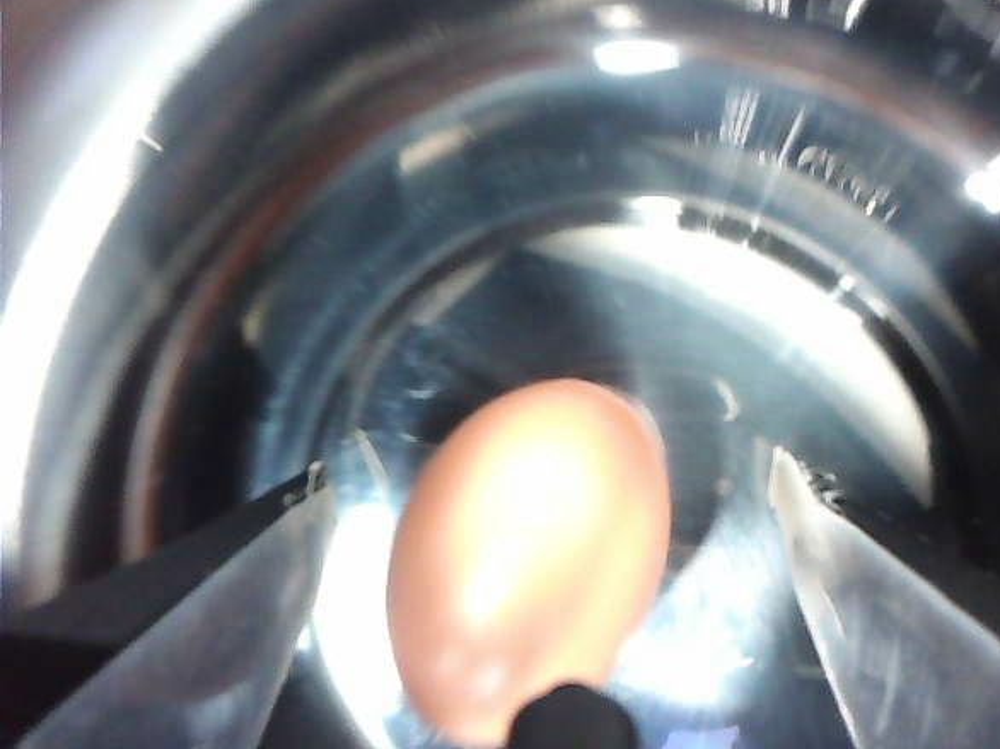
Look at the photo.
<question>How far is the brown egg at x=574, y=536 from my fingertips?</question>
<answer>2.8cm.</answer>
